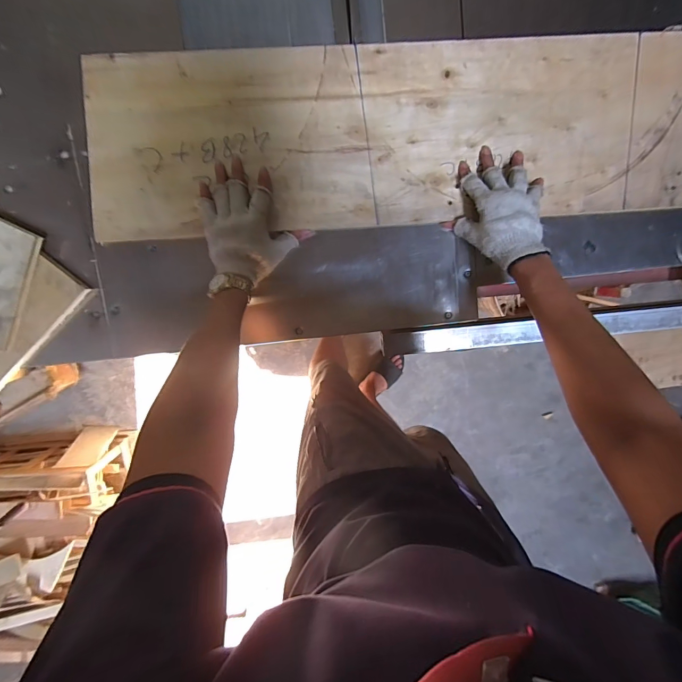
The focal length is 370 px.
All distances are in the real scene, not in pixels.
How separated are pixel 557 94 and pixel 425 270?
0.318m

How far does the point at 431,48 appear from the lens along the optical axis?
0.498 meters

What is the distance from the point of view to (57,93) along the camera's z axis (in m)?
0.522

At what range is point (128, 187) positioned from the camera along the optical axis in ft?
1.781

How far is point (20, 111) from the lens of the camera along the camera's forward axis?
0.534 metres

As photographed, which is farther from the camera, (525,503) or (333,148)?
(525,503)

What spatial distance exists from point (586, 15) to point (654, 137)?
206 millimetres

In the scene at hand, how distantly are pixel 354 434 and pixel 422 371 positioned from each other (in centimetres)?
74.3

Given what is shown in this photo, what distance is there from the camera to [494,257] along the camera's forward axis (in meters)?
0.491

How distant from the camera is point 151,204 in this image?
549 millimetres

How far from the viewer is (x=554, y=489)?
4.300 feet

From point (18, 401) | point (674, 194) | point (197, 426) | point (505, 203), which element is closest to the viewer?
point (197, 426)

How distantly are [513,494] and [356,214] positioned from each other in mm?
1442

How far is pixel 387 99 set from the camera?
0.513 m

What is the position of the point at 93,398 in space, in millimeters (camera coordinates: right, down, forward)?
(-848, 194, 1350)

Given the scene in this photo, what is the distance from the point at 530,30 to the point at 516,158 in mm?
188

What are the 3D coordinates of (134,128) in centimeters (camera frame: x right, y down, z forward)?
(-29.0, -30.4, 52.7)

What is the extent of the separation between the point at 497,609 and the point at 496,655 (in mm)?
61

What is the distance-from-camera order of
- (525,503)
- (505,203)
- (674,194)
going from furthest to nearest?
(525,503)
(674,194)
(505,203)

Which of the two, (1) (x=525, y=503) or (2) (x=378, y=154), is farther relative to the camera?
(1) (x=525, y=503)

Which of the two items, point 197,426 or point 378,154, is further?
point 378,154

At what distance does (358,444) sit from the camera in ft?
1.985

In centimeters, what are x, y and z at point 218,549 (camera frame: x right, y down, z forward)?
(-8.6, 14.8, 27.9)
